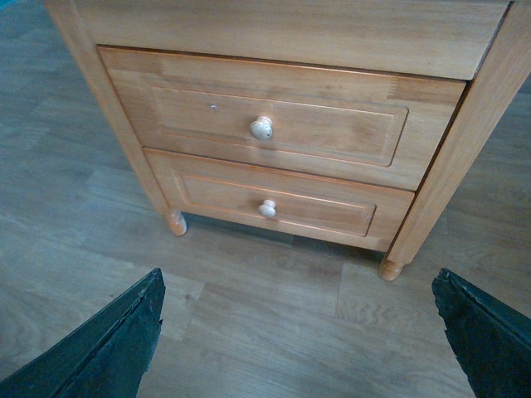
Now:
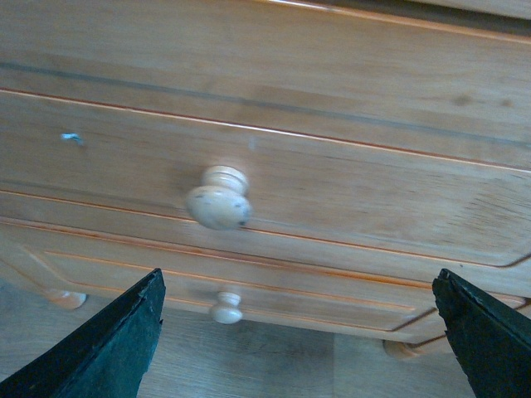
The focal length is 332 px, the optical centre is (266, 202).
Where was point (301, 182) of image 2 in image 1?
[290, 121]
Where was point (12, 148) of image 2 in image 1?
[191, 113]
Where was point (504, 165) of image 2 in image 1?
[353, 109]
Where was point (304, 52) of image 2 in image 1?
[282, 76]
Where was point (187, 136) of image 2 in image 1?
[251, 104]
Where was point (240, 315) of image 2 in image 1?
[274, 211]
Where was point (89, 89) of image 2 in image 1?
[222, 90]
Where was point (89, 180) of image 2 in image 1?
[214, 126]
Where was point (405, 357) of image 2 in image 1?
[390, 277]
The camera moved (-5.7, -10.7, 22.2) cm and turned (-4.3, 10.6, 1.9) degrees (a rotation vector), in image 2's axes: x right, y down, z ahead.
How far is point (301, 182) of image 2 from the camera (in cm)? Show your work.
Match in image 1: (290, 121)
Lens distortion: small
Without the rotation = (290, 121) rotated by (4.3, -10.6, -1.9) degrees = (225, 94)
Disparity in y = 94 - 182 = -88 px
Pixels from centre = 94 - 202 = -108 px
Depth = (focal length * move down - pixels from centre * move ahead) / disparity = (332 * (-10.7) - (-108) * 22.2) / (-88) = (-3552.4 - (-2397.6)) / (-88) = -1154.8 / (-88) = 13.1 cm
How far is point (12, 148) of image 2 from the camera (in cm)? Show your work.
Match in image 1: (191, 113)
Lens distortion: small
Without the rotation = (191, 113) rotated by (4.3, -10.6, -1.9) degrees = (116, 83)
Disparity in x = 116 - 12 = 104 px
Pixels from centre = 116 - 266 = -150 px
Depth = (focal length * move right - pixels from centre * move ahead) / disparity = (332 * (-5.7) - (-150) * 22.2) / 104 = (-1892.4 - (-3330)) / 104 = 1437.6 / 104 = 13.8 cm
